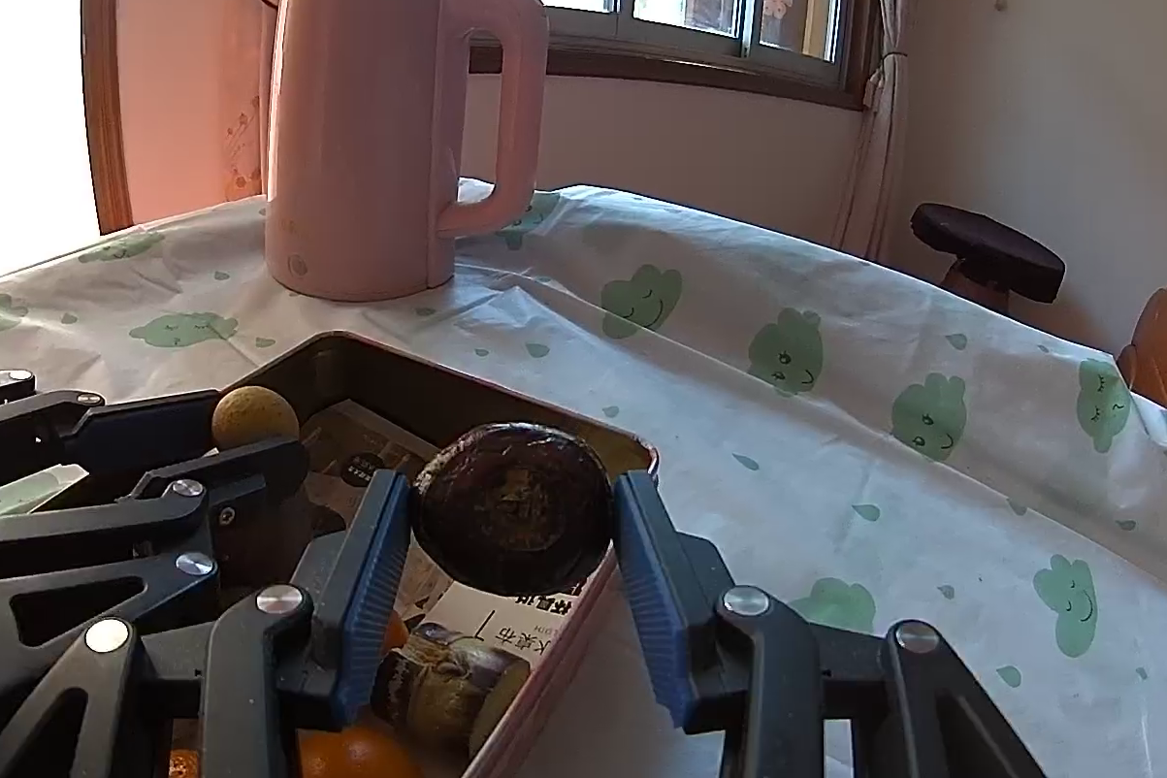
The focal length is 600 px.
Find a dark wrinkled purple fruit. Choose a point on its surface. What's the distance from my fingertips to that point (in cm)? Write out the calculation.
Where the fingertips would meet: pixel (511, 495), depth ≈ 12.9 cm
Dark wrinkled purple fruit: pixel (512, 508), depth ≈ 11.3 cm
Ahead = object depth − fingertip depth = 11.3 − 12.9 = -1.6 cm
Right of the fingertips ≈ 0.0 cm
Down from the fingertips ≈ -0.2 cm
Total distance = √(ahead² + right² + down²) = √((-1.6)² + 0.0² + (-0.2)²) = 1.6 cm
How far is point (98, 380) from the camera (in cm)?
25.7
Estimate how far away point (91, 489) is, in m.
0.149
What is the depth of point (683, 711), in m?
0.062
